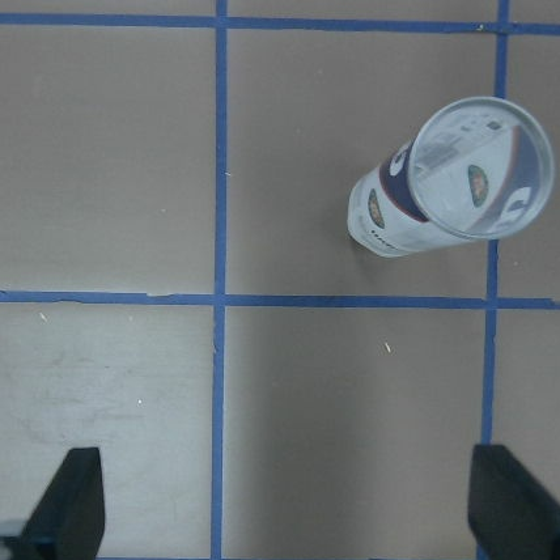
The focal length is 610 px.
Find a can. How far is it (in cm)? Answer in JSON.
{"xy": [472, 179], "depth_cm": 37.3}
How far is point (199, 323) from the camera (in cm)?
53.3
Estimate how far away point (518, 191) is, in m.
0.345
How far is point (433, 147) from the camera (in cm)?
37.3
